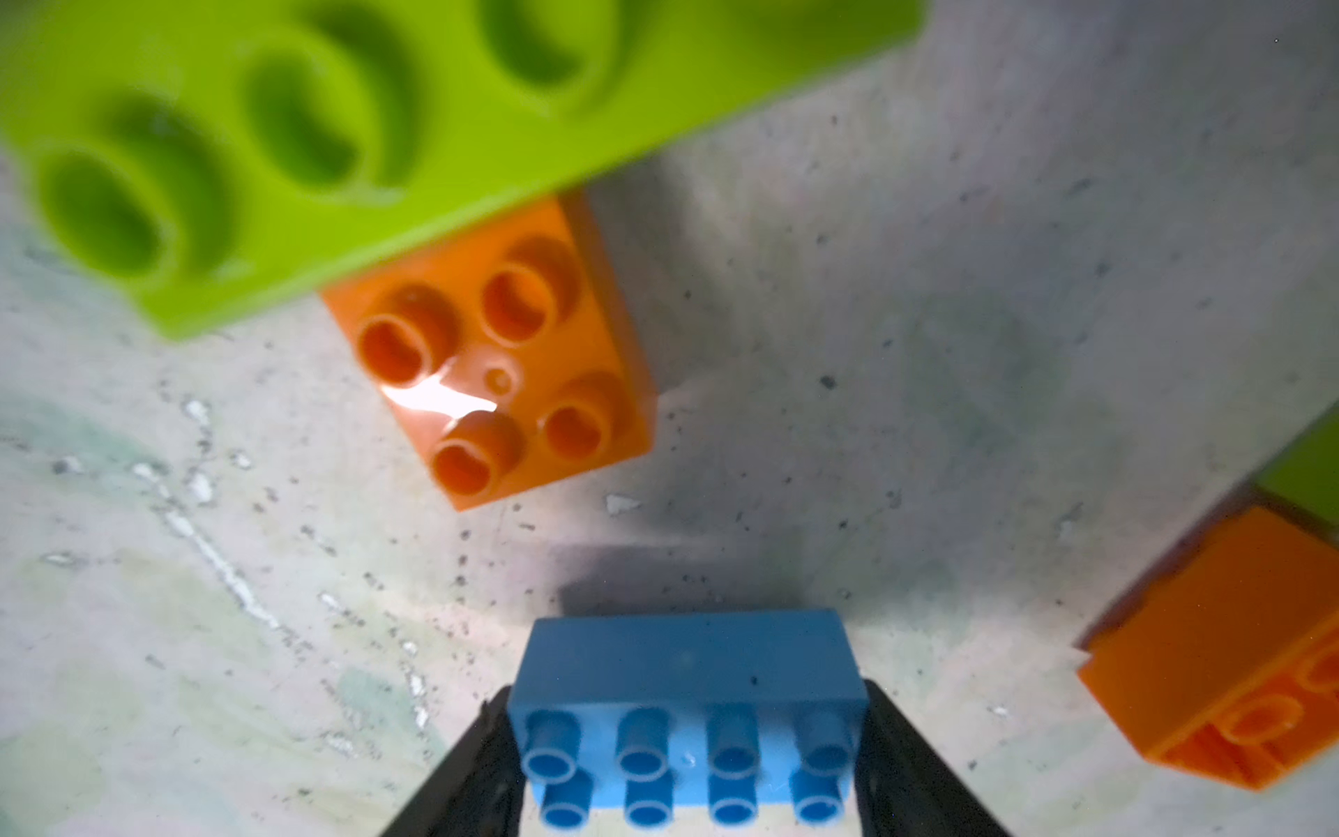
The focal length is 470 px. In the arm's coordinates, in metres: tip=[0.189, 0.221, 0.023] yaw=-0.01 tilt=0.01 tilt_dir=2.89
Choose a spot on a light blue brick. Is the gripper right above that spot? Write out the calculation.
Light blue brick: at (688, 653)
Where the gripper would land: (679, 700)
Offset right in the image ≈ 0.002 m
Offset up in the image ≈ 0.013 m
Image right, in the arm's axes = (cos(yaw), sin(yaw)) = (cos(-0.01), sin(-0.01)) = (1.000, -0.010)
Image up, in the arm's axes = (-sin(yaw), cos(yaw)) = (0.010, 1.000)
Move = offset right × image right + offset up × image up = 0.002 × (1.000, -0.010) + 0.013 × (0.010, 1.000) = (0.002, 0.013) m
Target = tip + move = (0.189, 0.221) + (0.002, 0.013) = (0.191, 0.234) m
Length of the move = √(0.002² + 0.013²) = 0.013 m
Lined up (within 0.02 m)? 0.013 < 0.02, so yes
